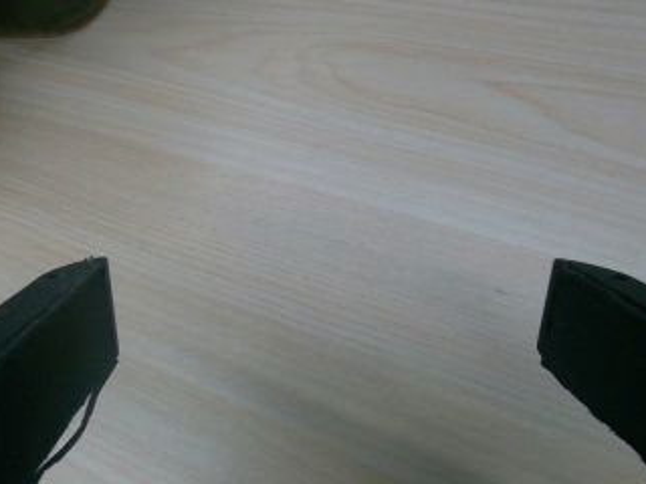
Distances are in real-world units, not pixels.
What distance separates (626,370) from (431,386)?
0.068 metres

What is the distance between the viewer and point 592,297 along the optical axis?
7.9 cm

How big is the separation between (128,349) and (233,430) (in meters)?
0.046

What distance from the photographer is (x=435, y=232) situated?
0.158 metres

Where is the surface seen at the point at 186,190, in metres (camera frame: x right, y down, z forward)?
(-0.055, -0.021, 0.174)

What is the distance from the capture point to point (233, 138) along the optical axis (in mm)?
184

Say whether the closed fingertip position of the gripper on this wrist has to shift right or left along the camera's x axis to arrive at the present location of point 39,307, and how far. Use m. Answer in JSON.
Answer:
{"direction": "left", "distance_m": 0.043}

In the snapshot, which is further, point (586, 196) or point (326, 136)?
point (326, 136)

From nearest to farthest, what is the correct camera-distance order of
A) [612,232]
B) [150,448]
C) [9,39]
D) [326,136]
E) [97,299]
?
1. [97,299]
2. [150,448]
3. [612,232]
4. [326,136]
5. [9,39]

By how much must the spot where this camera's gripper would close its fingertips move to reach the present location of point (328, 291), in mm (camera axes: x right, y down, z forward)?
(2, 10, 38)

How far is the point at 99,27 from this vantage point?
0.226 m

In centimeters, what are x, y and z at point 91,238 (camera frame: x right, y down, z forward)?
(-9.2, -0.1, 16.7)

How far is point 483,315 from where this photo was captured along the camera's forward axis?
144 millimetres

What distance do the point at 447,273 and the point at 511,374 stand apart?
36 millimetres

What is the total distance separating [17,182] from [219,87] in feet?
0.326

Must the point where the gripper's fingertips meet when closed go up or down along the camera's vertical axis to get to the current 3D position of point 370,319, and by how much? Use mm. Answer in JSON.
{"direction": "down", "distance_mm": 19}

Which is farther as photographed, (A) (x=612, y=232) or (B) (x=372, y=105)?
(B) (x=372, y=105)

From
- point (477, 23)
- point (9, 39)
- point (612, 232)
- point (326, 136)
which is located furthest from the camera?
point (9, 39)

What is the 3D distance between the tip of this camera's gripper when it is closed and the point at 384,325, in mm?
43

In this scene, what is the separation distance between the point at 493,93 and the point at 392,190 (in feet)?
0.202

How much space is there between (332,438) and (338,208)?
79mm

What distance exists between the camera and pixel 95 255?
0.164 m

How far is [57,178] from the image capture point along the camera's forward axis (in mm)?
182

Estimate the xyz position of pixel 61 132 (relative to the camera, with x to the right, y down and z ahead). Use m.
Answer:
(-0.122, -0.051, 0.194)

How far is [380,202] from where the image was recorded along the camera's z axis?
0.541 feet

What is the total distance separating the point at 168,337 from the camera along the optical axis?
0.484ft

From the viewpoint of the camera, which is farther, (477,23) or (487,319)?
(477,23)
